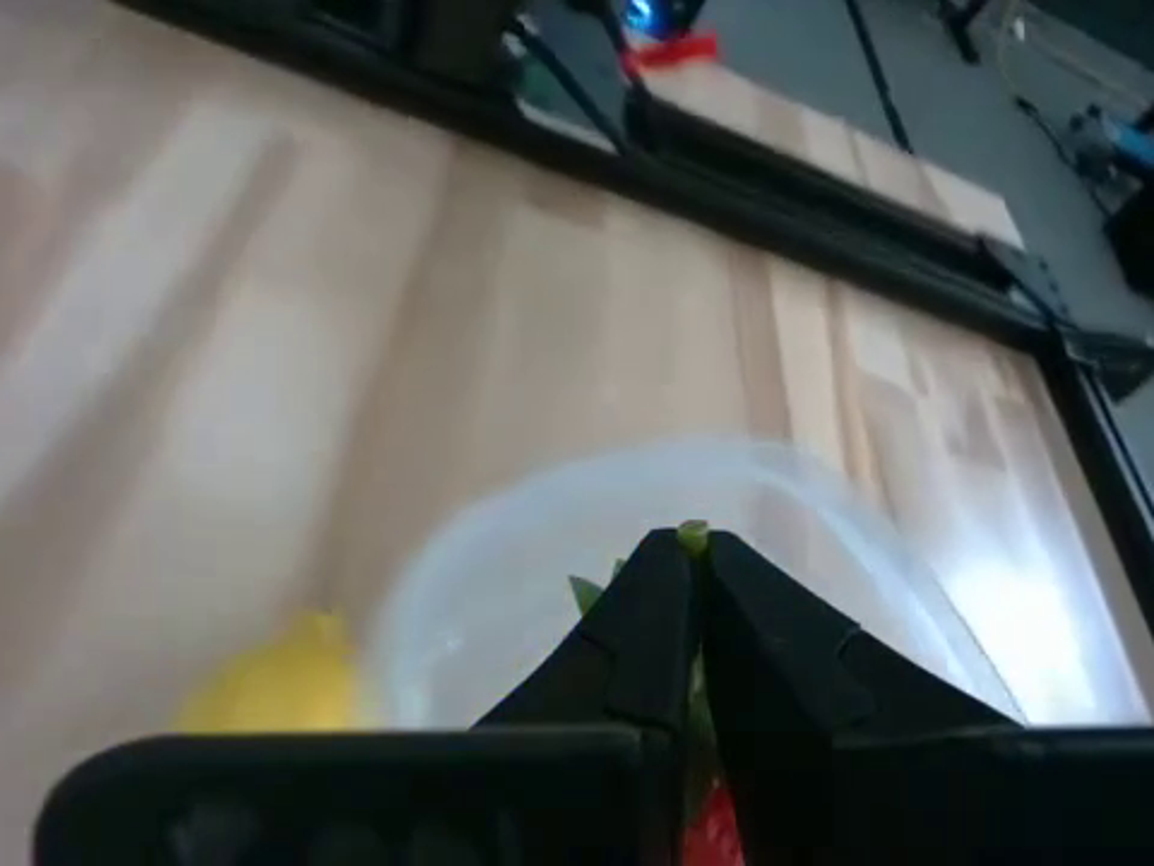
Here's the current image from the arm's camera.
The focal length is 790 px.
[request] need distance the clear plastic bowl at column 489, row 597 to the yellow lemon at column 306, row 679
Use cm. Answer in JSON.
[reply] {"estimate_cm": 6.6}
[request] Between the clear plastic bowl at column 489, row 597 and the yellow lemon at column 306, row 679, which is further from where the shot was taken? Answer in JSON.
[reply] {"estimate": "clear plastic bowl"}
